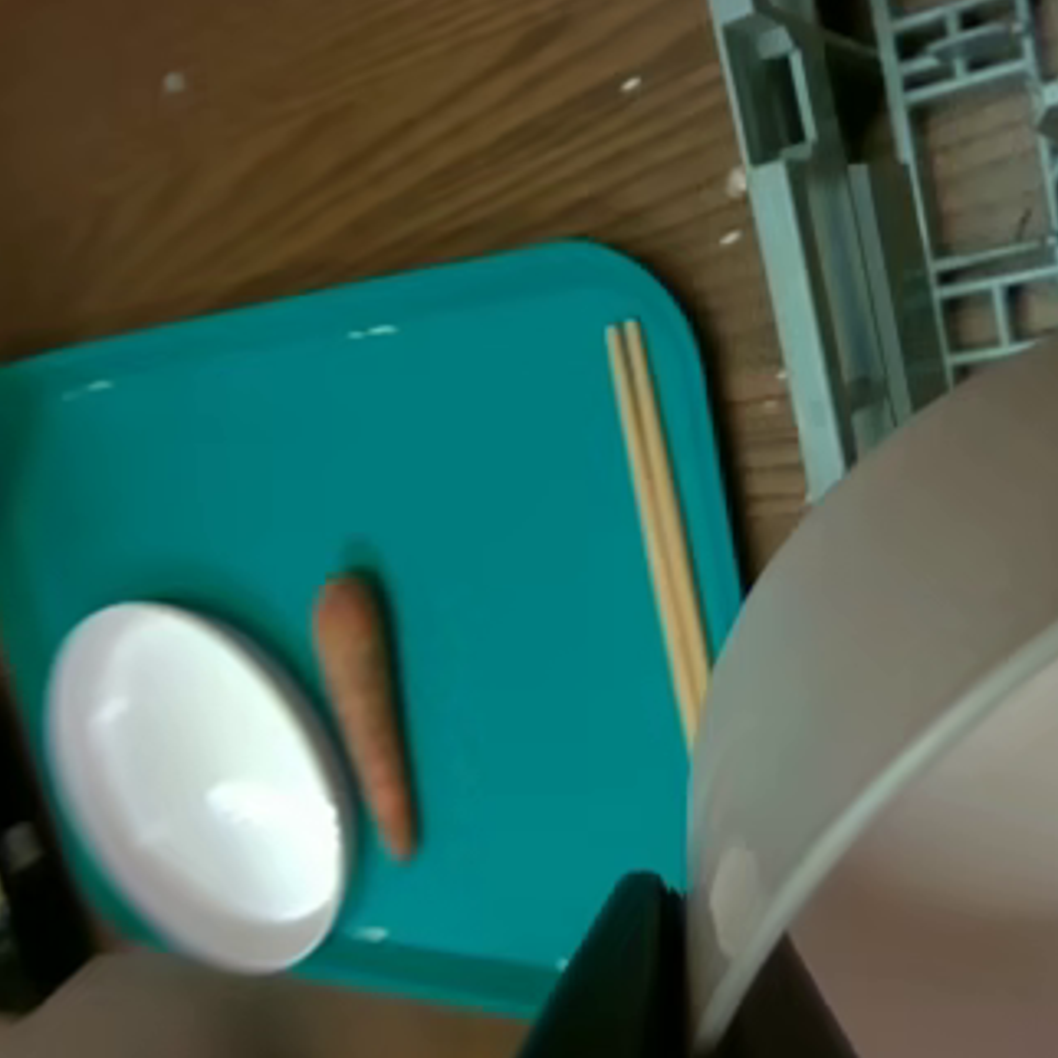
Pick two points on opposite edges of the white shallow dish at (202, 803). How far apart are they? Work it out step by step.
Physical size: about 18.6 cm
Opposite edges: (92, 619), (311, 947)
Size in pixels = sqrt((311 - 92)^2 + (947 - 619)^2) = 394 px
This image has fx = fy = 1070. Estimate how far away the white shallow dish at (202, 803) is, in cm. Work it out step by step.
Distance = focal length * physical size / size in pixels = 1070 * 18.6 / 394 = 50.5 cm
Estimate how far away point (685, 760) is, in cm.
39.3
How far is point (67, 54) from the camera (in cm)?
44.4
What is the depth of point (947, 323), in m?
0.295
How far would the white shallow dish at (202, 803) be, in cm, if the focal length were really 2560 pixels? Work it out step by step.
Distance = focal length * physical size / size in pixels = 2560 * 18.6 / 394 = 120.9 cm
